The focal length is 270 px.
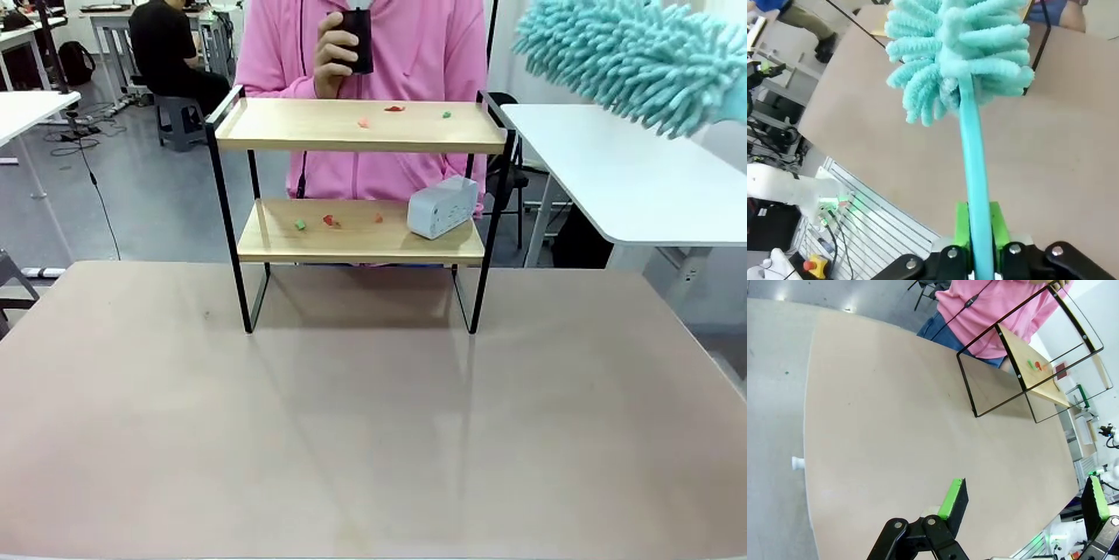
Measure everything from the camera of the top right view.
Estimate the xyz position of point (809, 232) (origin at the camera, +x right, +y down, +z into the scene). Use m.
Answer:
(-0.519, 0.378, 1.007)

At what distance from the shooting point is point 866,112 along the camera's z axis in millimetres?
823

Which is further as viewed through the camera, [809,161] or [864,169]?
[809,161]

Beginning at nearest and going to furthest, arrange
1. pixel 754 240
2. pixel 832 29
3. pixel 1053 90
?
pixel 1053 90, pixel 754 240, pixel 832 29

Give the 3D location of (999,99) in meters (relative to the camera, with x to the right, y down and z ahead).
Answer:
(0.155, -0.095, 0.621)

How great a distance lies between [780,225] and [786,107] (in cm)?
105.2

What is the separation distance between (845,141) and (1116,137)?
2.477 feet

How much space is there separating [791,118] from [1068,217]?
7.513ft

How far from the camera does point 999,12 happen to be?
4.93 inches

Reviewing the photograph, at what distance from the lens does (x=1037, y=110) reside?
1.867ft

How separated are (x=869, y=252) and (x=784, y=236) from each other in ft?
5.533

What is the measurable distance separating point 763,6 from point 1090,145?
8.070ft

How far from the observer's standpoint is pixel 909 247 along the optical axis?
2.538 ft

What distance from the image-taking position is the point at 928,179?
656 mm

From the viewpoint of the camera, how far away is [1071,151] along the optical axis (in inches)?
20.05

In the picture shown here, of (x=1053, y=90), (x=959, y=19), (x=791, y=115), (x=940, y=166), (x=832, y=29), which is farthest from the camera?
(x=832, y=29)

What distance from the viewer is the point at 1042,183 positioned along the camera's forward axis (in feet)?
1.717

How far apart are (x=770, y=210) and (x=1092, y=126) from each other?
2.250m

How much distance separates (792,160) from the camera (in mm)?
2235

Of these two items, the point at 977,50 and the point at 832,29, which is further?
the point at 832,29

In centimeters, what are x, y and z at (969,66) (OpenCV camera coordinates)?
(1.7, -3.4, 12.3)

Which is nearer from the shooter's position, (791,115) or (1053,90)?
(1053,90)

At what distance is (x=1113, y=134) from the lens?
1.550ft
